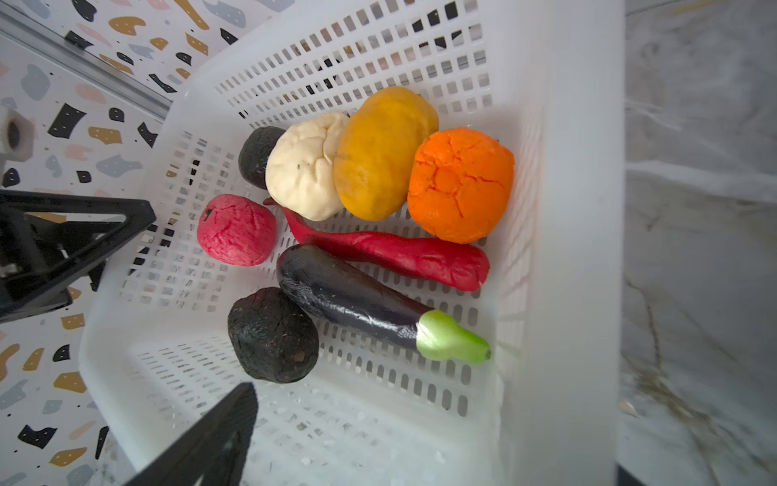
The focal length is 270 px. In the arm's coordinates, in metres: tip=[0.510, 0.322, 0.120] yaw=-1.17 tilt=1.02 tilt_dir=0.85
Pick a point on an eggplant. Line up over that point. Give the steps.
Eggplant: at (336, 292)
Going straight down, the gripper lands at: (462, 383)
Gap right in the image ≈ -0.059 m
Gap up in the image ≈ 0.049 m
Image right, in the arm's axes = (cos(yaw), sin(yaw)) = (cos(-1.17), sin(-1.17)) = (0.390, -0.921)
Image up, in the arm's axes = (-sin(yaw), cos(yaw)) = (0.921, 0.390)
Move = gap right × image right + gap up × image up = -0.059 × (0.390, -0.921) + 0.049 × (0.921, 0.390) = (0.022, 0.073) m
Target = tip + move = (0.510, 0.322) + (0.022, 0.073) = (0.532, 0.395) m
Length of the move = √(0.022² + 0.073²) = 0.076 m
Lined up already (within 0.02 m)? 0.076 ≥ 0.02, so no
